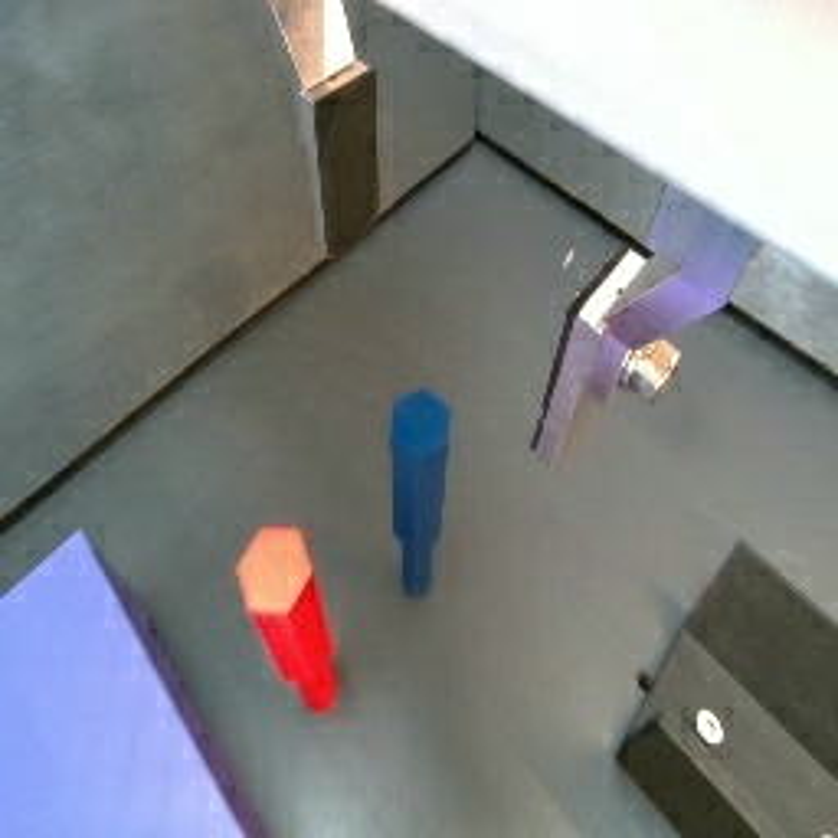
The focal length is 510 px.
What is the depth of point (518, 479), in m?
0.283
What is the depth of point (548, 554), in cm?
26.3
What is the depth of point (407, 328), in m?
0.334
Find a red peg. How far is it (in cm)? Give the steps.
Position in the image: (279, 590)
Endpoints: (258, 628), (322, 611)
Apparent size = sqrt((322 - 258)^2 + (628 - 611)^2) = 66 px
Physical size: about 2.1 cm
Distance from the camera = focal length * physical size / apparent size = 510 * 2.1 / 66 = 16.2 cm
